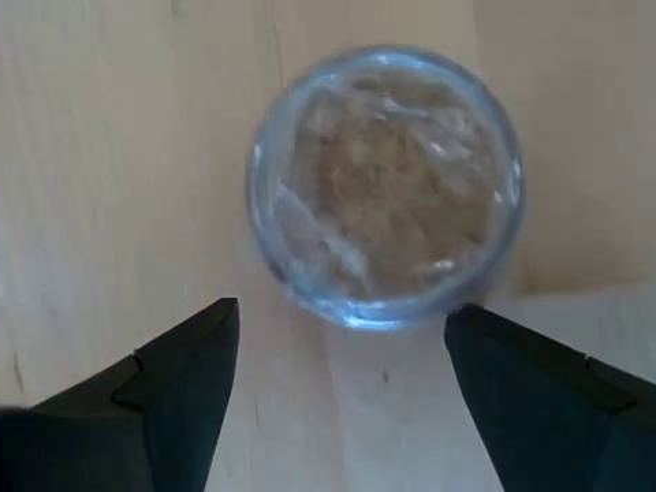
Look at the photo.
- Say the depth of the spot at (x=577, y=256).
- 4.1 inches
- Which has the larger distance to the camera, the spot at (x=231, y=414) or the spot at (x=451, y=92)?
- the spot at (x=231, y=414)
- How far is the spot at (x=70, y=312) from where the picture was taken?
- 4.8 inches
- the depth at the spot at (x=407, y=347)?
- 4.4 inches
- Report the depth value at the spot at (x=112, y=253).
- 4.7 inches
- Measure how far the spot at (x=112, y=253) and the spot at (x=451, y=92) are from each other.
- 3.7 inches
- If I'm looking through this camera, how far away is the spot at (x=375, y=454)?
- 4.5 inches
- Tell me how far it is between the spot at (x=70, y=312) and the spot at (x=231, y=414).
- 2.1 inches
